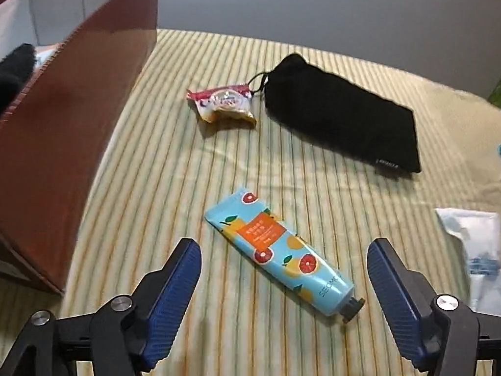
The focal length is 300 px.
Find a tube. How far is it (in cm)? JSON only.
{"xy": [242, 217], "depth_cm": 19.0}
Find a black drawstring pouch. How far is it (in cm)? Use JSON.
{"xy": [318, 104], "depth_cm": 26.1}
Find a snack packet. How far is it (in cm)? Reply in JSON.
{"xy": [229, 102], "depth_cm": 25.8}
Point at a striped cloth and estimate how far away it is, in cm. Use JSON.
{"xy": [253, 365], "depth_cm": 13.3}
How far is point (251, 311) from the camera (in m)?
0.15
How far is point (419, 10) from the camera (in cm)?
65.8
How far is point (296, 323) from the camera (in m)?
0.15
